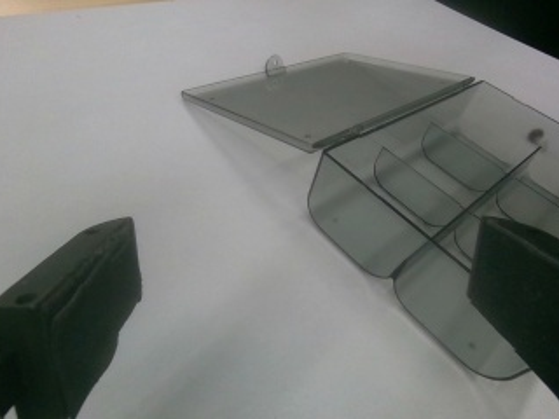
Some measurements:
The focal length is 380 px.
<question>What's the depth of the point at (70, 98) in this frame? Use a full sentence.</question>
<answer>The camera's distance to the point at (70, 98) comes out to 23.4 centimeters.</answer>
<question>Give an estimate of the distance between the point at (70, 98) and the point at (378, 367). Use a full sentence.</question>
<answer>The real-world distance between the point at (70, 98) and the point at (378, 367) is approximately 23.3 centimeters.</answer>
<question>How far does the point at (23, 89) lie from the point of view of this shot? Use a full sentence.</question>
<answer>The camera sees the point at (23, 89) at a depth of 22.9 centimeters.</answer>
<question>between the point at (331, 93) and the point at (46, 105) which is further from camera
Use a full sentence.</question>
<answer>Comparing the point at (46, 105) and the point at (331, 93), the more distant object is the point at (331, 93).</answer>
<question>How far does the point at (194, 159) lie from the point of view of this shot? Use a full sentence.</question>
<answer>Along the camera's viewing axis, the point at (194, 159) is 22.1 centimeters out.</answer>
<question>Need the closer of the point at (189, 189) and the point at (378, 367) to the camera. Use a full sentence.</question>
<answer>Of the point at (189, 189) and the point at (378, 367), the camera is closer to the point at (378, 367).</answer>
<question>dist the point at (189, 189) to the point at (331, 93)? Reply in plain English.</question>
<answer>Straight-line distance, the point at (189, 189) to the point at (331, 93): 16.1 centimeters.</answer>
<question>In the actual world, the point at (46, 105) is how far from the point at (194, 159)? Use a full sentence.</question>
<answer>A straight line from the point at (46, 105) to the point at (194, 159) would be 9.8 centimeters long.</answer>
